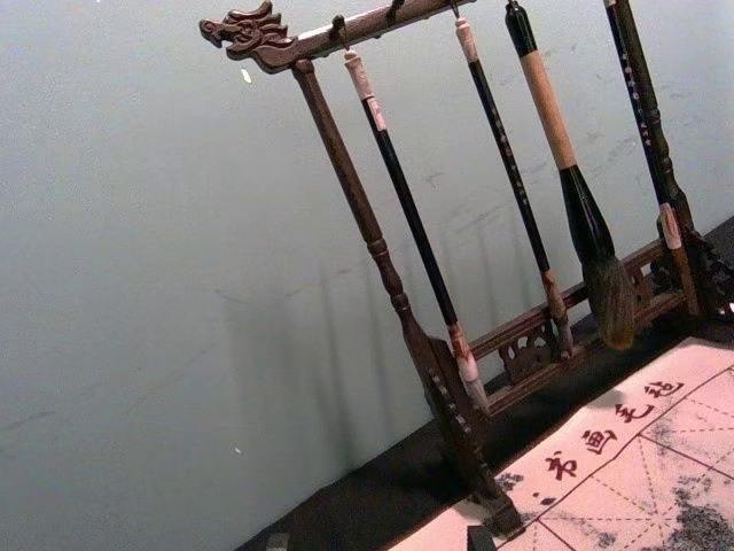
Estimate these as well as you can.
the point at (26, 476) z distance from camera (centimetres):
34
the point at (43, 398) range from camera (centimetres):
34
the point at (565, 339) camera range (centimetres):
27
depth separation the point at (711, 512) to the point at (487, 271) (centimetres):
24
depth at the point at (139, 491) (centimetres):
37
